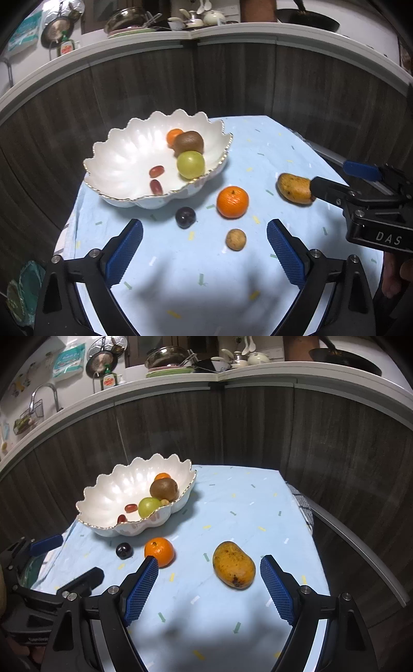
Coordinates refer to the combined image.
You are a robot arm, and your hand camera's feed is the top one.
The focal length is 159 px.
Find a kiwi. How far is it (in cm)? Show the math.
Pixel: (188, 141)
Endpoints: (173, 143), (203, 141)
Size in pixels = √((203 - 173)² + (143 - 141)²) = 30 px
True size ≈ 5.8 cm
Distance from the camera = focal length × true size / size in pixels = 159 × 5.8 / 30 = 30.7 cm
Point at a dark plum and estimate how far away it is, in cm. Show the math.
Pixel: (185, 217)
Endpoints: (180, 207), (190, 226)
Size in pixels = √((190 - 180)² + (226 - 207)²) = 21 px
True size ≈ 2.9 cm
Distance from the camera = focal length × true size / size in pixels = 159 × 2.9 / 21 = 22.0 cm
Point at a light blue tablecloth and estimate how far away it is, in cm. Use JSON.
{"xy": [271, 160], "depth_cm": 31.4}
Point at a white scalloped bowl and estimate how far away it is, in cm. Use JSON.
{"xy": [116, 145], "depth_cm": 32.3}
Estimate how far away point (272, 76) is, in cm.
41.7
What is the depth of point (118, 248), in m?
0.073
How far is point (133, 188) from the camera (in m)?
0.266
